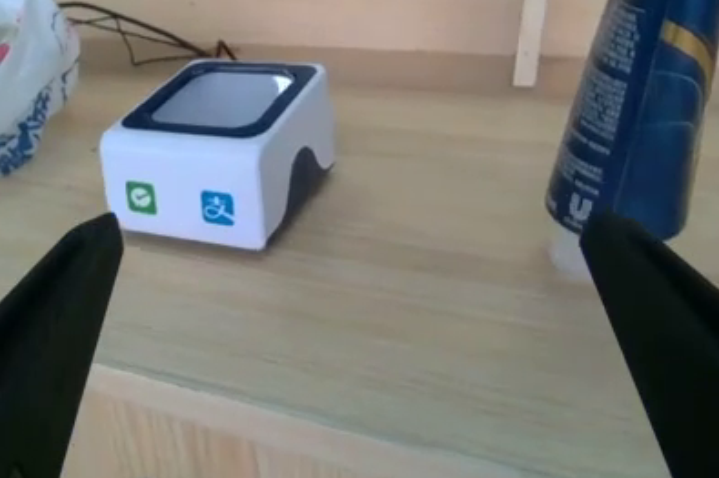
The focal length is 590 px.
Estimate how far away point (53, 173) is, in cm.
41.8
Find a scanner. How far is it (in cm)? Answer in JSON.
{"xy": [217, 149], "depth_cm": 28.7}
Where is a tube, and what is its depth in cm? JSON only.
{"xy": [637, 91], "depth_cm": 20.9}
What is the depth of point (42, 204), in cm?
37.8
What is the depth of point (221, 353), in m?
0.249
